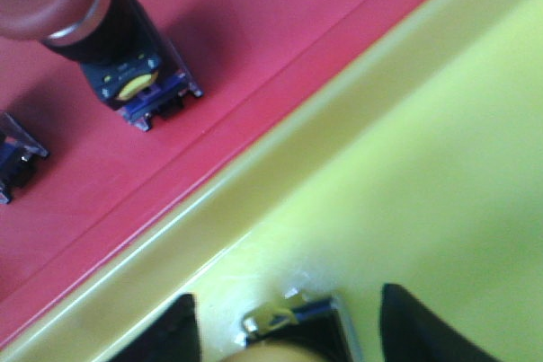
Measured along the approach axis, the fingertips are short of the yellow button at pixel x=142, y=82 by 6cm.
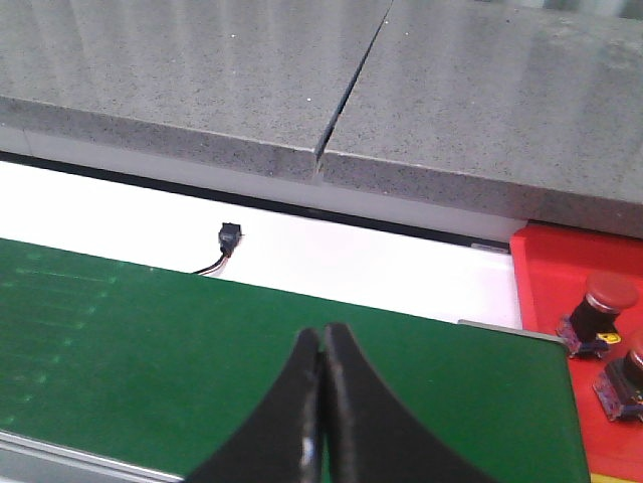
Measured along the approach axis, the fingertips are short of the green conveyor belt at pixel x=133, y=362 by 18cm.
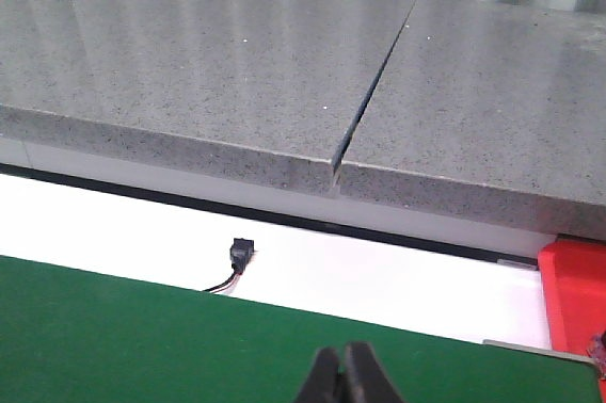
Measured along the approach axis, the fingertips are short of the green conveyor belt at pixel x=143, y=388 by 18cm.
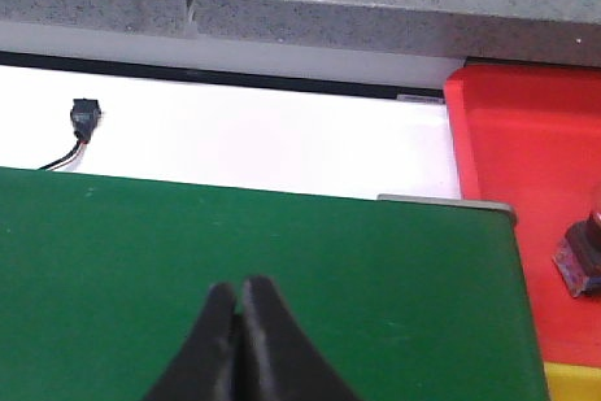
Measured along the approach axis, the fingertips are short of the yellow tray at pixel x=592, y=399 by 19cm.
